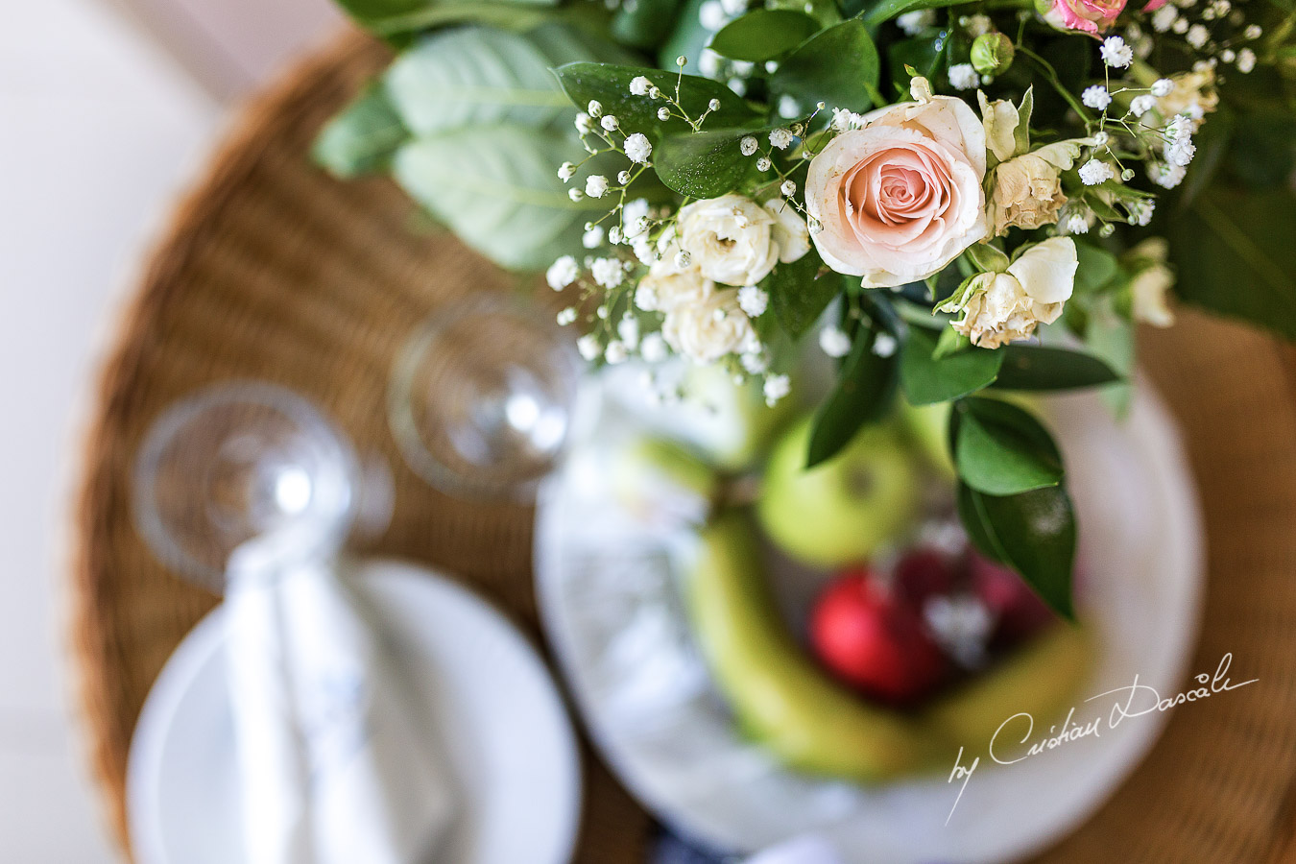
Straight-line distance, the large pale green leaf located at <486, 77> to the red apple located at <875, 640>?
26.8 cm

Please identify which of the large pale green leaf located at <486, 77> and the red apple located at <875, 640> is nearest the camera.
the large pale green leaf

